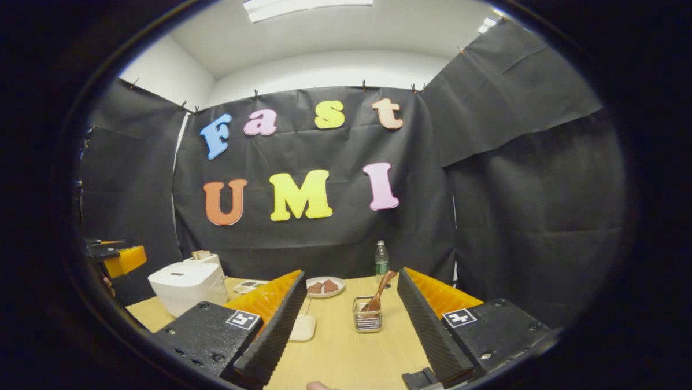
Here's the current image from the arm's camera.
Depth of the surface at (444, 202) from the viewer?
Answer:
Somewhere near 103.8 cm.
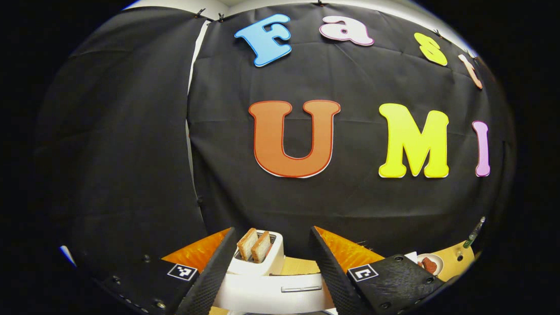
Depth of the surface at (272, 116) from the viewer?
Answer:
Somewhere near 56.7 cm.
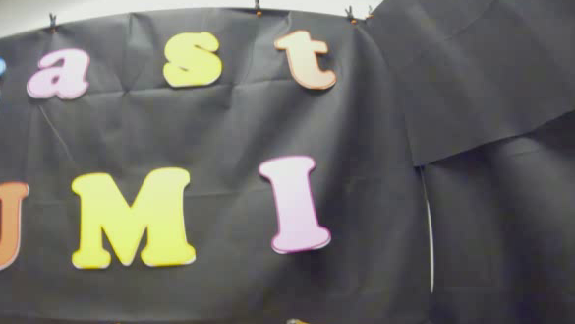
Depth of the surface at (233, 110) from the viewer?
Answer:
Somewhere near 97.8 cm.
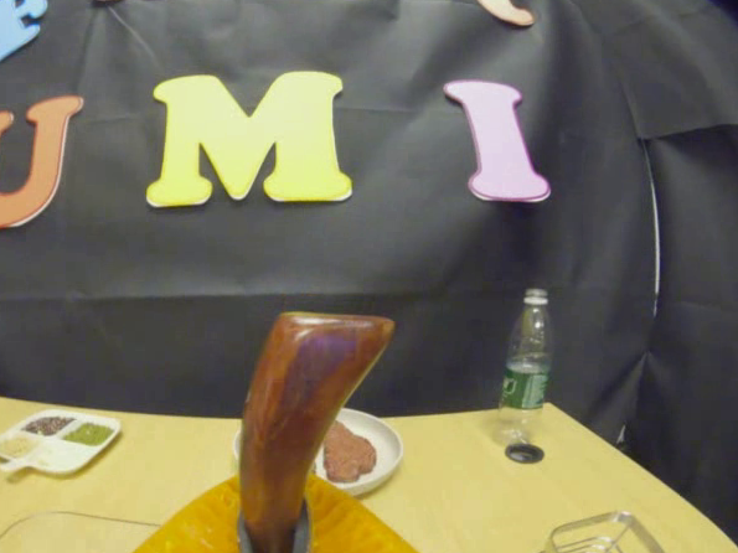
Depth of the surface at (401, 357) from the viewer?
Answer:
Somewhere near 70.0 cm.
